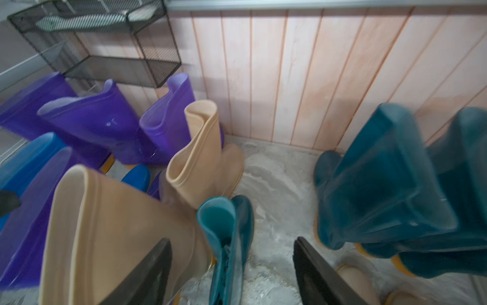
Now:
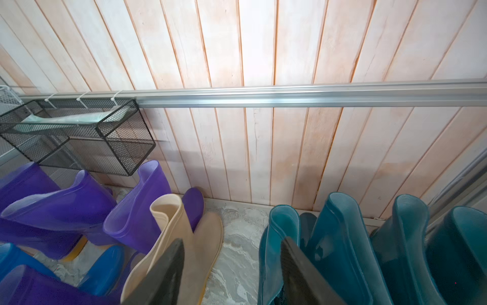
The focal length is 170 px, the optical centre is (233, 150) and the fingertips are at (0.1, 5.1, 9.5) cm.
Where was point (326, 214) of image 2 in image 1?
[371, 125]
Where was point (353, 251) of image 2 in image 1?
[403, 151]
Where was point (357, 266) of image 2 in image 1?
[406, 163]
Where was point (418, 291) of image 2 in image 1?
[480, 192]
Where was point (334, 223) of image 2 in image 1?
[379, 133]
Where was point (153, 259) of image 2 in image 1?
[191, 153]
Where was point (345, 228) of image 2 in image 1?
[395, 134]
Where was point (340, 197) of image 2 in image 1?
[392, 107]
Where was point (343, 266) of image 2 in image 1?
[385, 169]
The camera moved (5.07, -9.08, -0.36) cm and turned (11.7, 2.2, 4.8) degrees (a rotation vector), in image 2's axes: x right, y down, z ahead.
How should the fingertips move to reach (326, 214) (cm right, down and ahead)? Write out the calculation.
Match in image 1: (371, 125)
Lens distortion: small, but non-square pixels can throw off triangulation
Depth by eye ≈ 28.0 cm
Right of the camera ≈ 15.4 cm
Down from the camera ≈ 9.8 cm
From the fingertips = (right, down, depth) - fingertips = (15.4, 9.8, 28.0) - (0.1, 5.1, 9.5) = (15.3, 4.7, 18.5) cm
Between the fingers? no
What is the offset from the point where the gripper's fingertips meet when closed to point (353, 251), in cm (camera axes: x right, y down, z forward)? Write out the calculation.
Match in image 1: (403, 151)
Lens distortion: small, but non-square pixels can throw off triangulation
Depth by eye ≈ 21.9 cm
Right of the camera ≈ 15.5 cm
Down from the camera ≈ 12.1 cm
From the fingertips = (right, down, depth) - fingertips = (15.5, 12.1, 21.9) - (0.1, 5.1, 9.5) = (15.4, 7.0, 12.4) cm
Between the fingers? no
